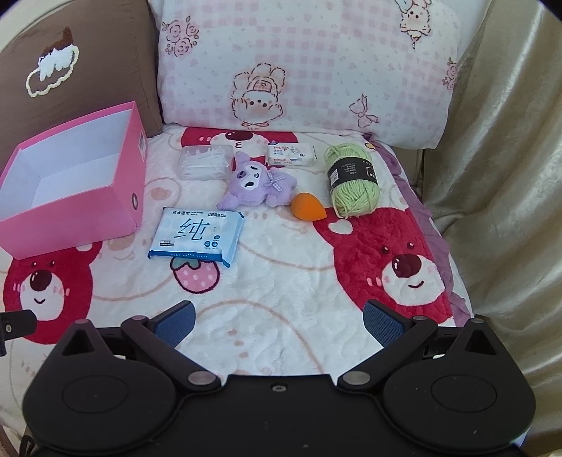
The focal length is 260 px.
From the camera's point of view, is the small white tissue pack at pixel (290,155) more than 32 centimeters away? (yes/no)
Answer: yes
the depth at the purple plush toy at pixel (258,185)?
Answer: approx. 37.7 centimeters
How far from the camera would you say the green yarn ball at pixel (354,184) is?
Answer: approx. 35.5 centimeters
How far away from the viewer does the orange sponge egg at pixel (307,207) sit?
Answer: approx. 37.6 centimeters
